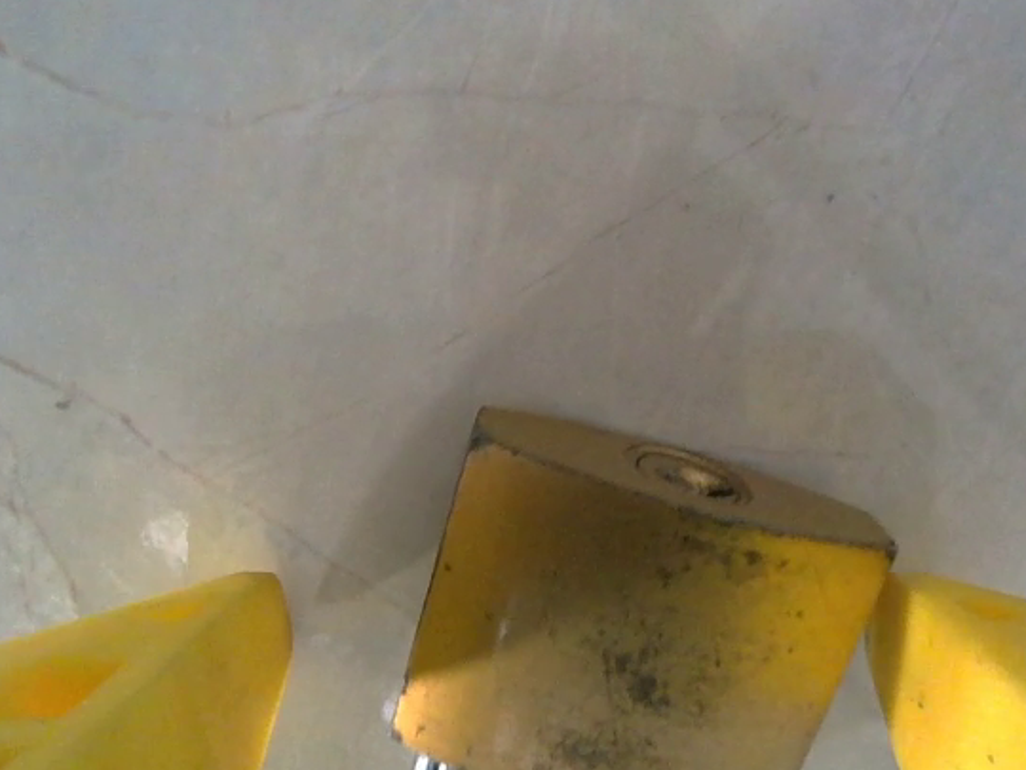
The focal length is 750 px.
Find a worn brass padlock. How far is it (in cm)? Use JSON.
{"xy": [648, 609], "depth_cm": 8.0}
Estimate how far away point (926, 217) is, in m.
0.088
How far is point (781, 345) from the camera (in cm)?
9.1
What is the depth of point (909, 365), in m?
0.092
